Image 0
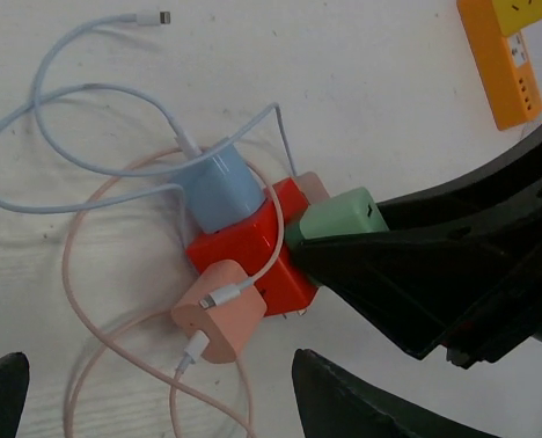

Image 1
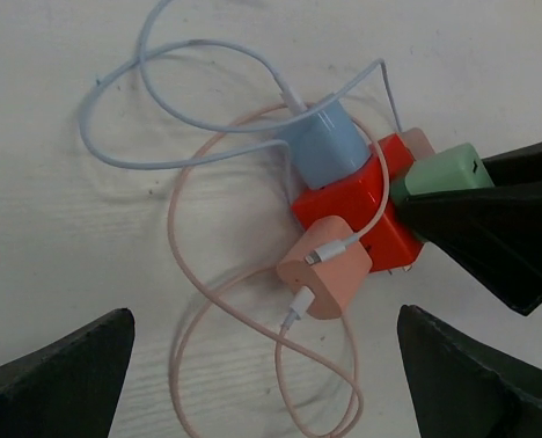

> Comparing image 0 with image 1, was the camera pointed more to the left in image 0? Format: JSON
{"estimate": "no"}
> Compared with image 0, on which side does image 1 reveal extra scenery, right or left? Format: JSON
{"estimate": "left"}
